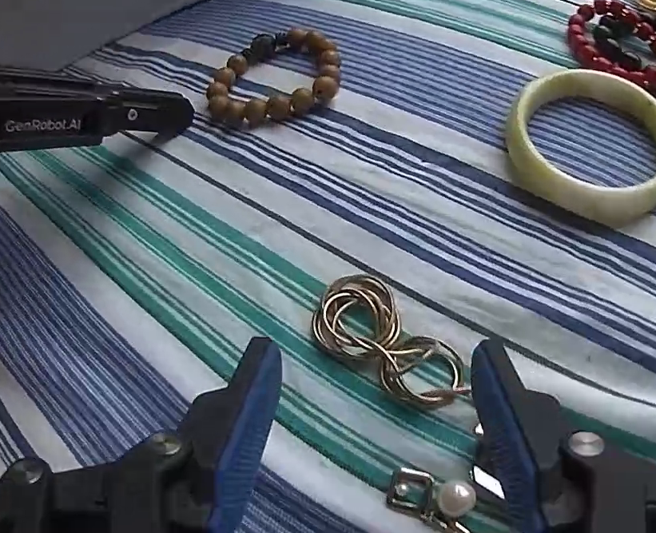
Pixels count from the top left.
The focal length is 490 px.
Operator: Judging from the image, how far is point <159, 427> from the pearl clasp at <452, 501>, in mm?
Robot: About 101 mm.
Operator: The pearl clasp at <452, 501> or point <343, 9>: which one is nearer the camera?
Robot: The pearl clasp at <452, 501>.
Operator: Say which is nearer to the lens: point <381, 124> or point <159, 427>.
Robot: Point <159, 427>.
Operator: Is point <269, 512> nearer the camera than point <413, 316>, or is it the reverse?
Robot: Point <269, 512>.
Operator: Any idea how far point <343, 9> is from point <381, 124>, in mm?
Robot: About 102 mm.
